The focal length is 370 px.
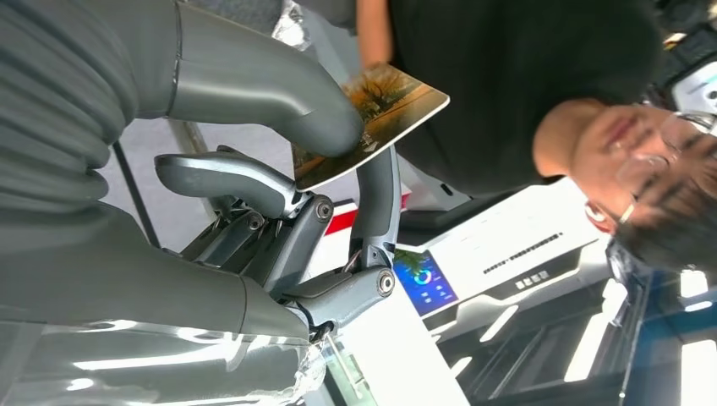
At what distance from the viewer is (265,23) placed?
1.238 meters

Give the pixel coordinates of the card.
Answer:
(372, 123)

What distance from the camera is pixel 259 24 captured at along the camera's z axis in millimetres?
1232

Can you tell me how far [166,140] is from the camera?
1.605 metres
